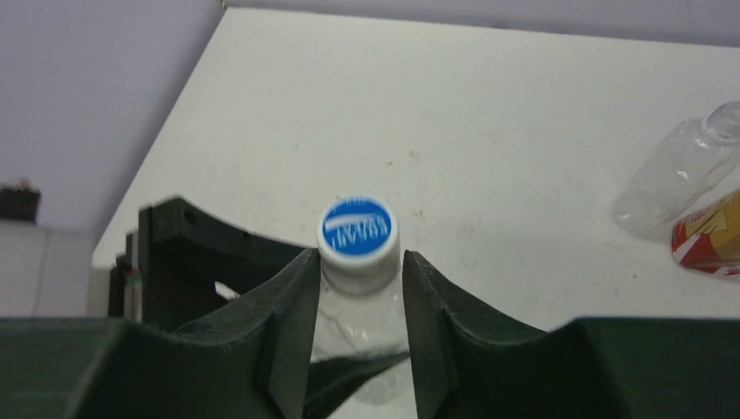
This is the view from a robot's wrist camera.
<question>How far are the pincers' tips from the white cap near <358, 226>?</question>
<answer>0.019 m</answer>
